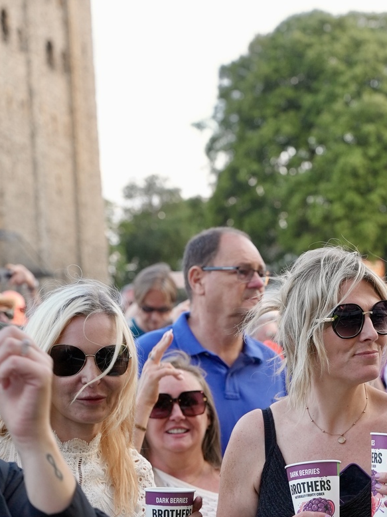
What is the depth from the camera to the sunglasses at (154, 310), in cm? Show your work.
Opposite edges: (140, 308), (171, 310)
Actual size parallel to the image plane ≈ 13.3 cm
Size in the image = √((171 − 140)² + (310 − 308)²) = 31 px
Focal length ≈ 1380 px
Depth = focal length × actual size ÷ size in the image = 1380 × 13.3 ÷ 31 = 592.1 cm
